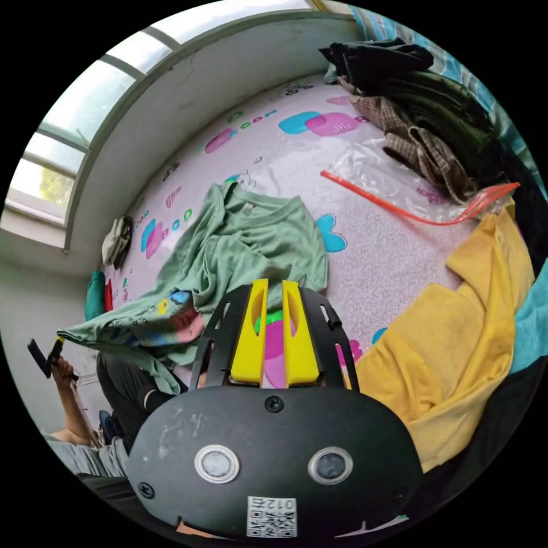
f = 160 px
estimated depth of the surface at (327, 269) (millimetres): 277
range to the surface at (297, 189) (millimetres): 332
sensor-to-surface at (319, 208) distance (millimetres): 307
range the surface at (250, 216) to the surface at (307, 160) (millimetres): 207
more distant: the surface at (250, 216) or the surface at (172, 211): surface at (172, 211)
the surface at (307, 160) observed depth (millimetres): 335
